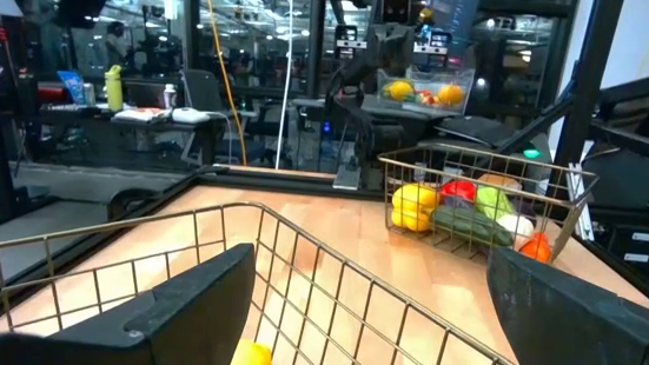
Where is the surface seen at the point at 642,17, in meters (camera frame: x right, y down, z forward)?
(2.402, -1.250, 2.783)

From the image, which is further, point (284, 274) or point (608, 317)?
point (284, 274)

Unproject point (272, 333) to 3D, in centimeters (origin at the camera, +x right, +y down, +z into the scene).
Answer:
(-5.1, 15.1, 37.7)

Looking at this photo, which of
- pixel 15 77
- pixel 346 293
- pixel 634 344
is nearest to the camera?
pixel 634 344

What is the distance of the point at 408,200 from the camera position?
0.605 m

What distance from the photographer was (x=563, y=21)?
10.409 ft

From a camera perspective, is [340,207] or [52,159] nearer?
[340,207]

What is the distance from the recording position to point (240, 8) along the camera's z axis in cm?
327.0

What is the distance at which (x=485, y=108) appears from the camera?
11.603ft

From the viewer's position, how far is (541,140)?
0.837 m

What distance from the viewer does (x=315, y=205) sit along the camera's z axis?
0.754 metres

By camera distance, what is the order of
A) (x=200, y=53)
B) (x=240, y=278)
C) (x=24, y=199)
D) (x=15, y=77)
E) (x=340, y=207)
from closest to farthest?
(x=240, y=278) < (x=340, y=207) < (x=15, y=77) < (x=24, y=199) < (x=200, y=53)

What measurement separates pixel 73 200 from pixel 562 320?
3.242 meters

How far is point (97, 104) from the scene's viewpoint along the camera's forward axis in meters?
2.120

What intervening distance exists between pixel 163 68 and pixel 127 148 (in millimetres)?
747

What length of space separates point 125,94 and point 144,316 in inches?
92.38

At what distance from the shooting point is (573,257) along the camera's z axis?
57.6 cm

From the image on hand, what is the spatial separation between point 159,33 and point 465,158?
3.159 meters

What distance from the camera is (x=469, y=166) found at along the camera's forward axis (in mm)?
795

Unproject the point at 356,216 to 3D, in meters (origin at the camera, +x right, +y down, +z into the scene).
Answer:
(0.060, 0.063, 0.707)

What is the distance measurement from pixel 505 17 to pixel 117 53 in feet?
11.006

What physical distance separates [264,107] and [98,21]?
58.58 inches
